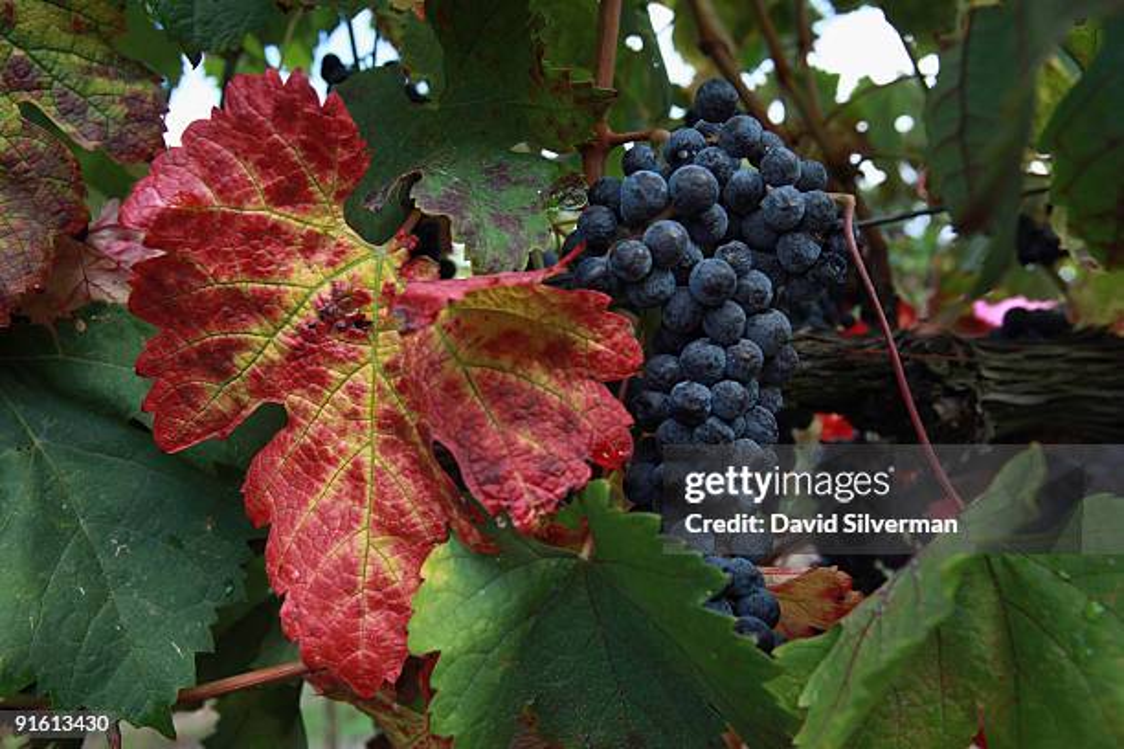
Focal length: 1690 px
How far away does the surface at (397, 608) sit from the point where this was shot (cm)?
Close to 52.9 cm.
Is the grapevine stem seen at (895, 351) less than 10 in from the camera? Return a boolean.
False
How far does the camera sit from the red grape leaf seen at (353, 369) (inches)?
The red grape leaf seen at (353, 369) sits about 21.5 in away.
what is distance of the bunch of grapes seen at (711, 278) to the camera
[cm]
Roughly 53.3 cm.
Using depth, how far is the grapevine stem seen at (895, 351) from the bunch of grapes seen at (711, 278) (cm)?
It's about 8.3 cm.
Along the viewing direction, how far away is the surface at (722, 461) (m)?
The depth is 0.532 m.
